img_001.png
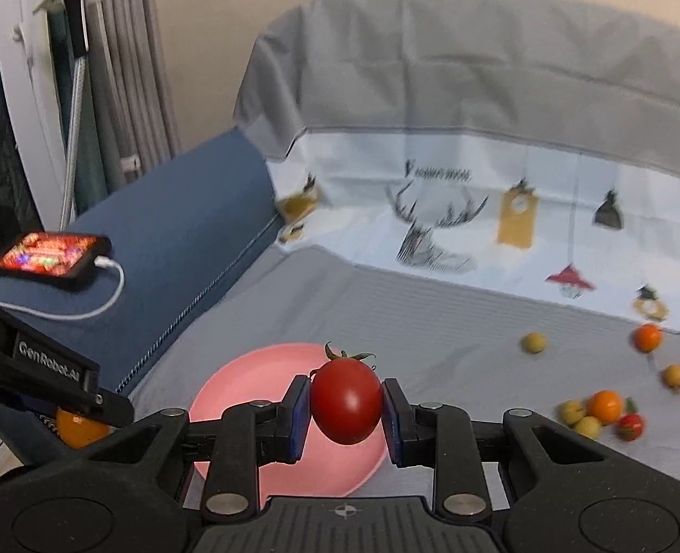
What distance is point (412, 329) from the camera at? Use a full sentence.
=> Point (412, 329) lies at roughly 50.0 cm from the camera.
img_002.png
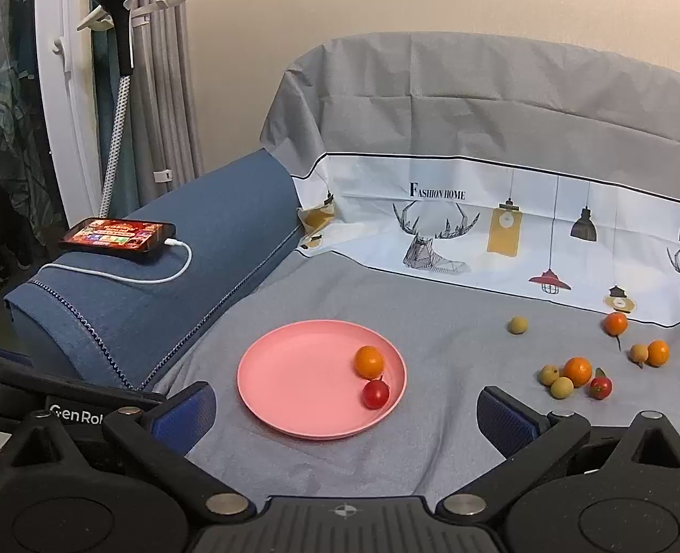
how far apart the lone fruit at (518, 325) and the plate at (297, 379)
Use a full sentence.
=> The segment joining the lone fruit at (518, 325) and the plate at (297, 379) has a length of 32.7 cm.
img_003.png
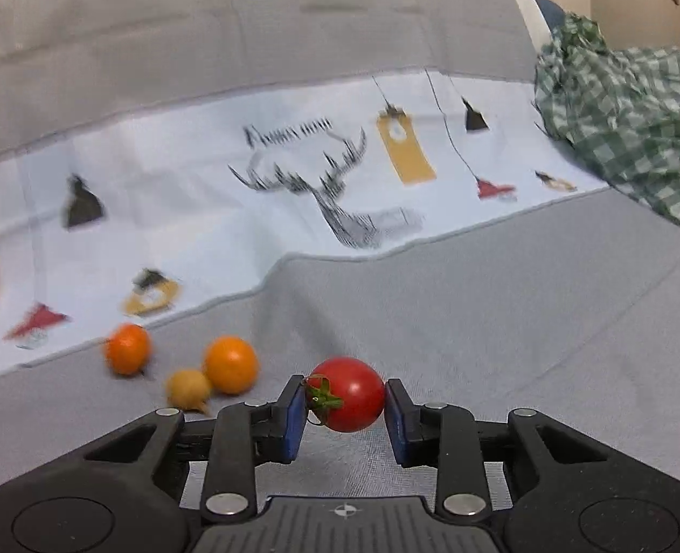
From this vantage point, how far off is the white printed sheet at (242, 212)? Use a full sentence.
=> The depth of the white printed sheet at (242, 212) is 47.1 cm.
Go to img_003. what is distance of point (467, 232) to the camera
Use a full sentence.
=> Measured from the camera, point (467, 232) is 45.0 cm away.
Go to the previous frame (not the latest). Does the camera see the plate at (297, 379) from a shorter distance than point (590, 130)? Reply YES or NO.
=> YES
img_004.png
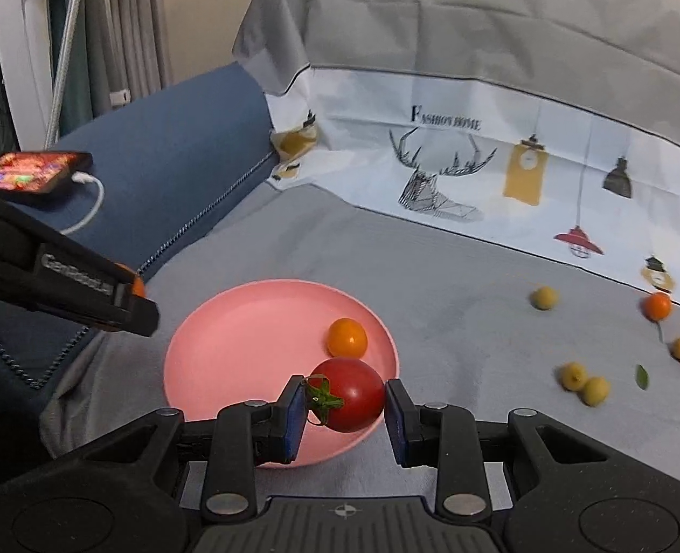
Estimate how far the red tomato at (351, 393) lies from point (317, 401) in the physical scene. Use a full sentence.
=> The distance of point (317, 401) from the red tomato at (351, 393) is about 1.2 cm.
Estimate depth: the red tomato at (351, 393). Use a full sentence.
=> The red tomato at (351, 393) sits 12.9 cm from the camera.
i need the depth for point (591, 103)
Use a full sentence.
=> The z-distance from the camera to point (591, 103) is 51.8 cm.
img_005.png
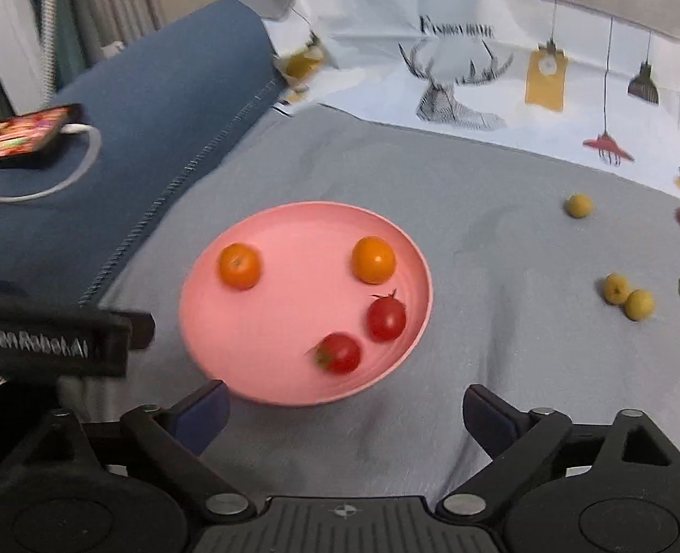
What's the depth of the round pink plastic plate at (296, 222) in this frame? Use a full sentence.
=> The round pink plastic plate at (296, 222) lies at roughly 37.9 cm from the camera.
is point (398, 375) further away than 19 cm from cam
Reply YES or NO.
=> YES
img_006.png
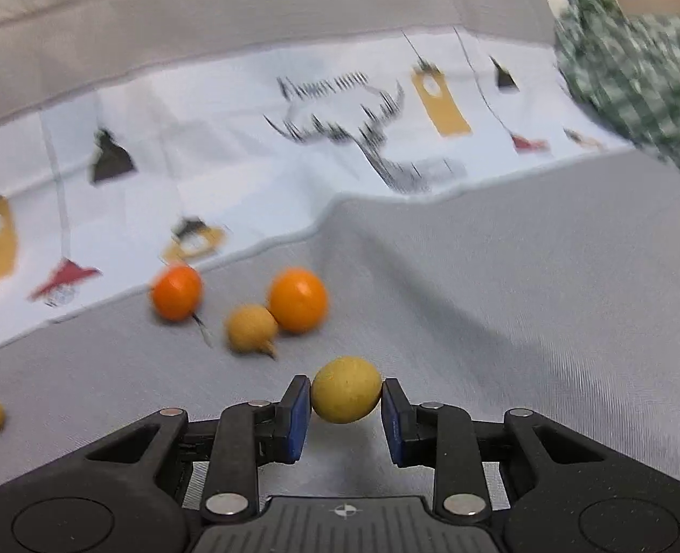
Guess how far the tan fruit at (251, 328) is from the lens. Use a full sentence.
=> In this image, the depth of the tan fruit at (251, 328) is roughly 23.3 cm.
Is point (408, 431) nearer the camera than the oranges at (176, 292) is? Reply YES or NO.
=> YES
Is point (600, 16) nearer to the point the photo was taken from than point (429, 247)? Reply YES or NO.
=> NO
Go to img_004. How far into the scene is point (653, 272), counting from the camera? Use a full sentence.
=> The depth of point (653, 272) is 46.8 cm.
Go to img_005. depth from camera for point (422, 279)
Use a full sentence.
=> In camera coordinates, point (422, 279) has a depth of 31.5 cm.
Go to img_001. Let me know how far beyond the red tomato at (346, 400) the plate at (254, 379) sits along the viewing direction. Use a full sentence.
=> The additional distance from the camera to the plate at (254, 379), beyond the red tomato at (346, 400), is 30.1 cm.
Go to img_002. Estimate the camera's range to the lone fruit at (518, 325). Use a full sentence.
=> From the lens, the lone fruit at (518, 325) is about 55.1 cm away.
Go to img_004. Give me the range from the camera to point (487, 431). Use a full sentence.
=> The estimated depth of point (487, 431) from the camera is 8.9 cm.
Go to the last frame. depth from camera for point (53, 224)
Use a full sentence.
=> From the lens, point (53, 224) is about 37.2 cm away.
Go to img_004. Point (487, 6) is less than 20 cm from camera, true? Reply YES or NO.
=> NO
